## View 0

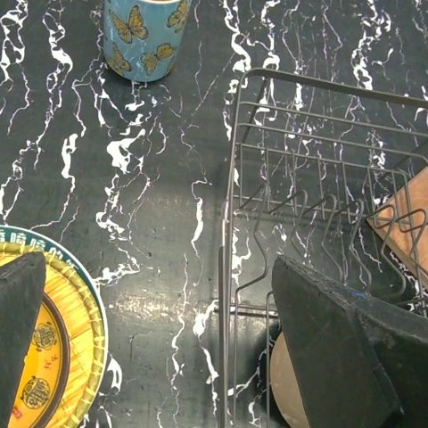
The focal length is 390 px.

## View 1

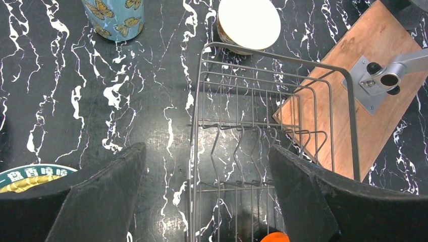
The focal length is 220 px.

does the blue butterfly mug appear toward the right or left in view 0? Left.
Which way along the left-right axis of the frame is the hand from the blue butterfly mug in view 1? Right.
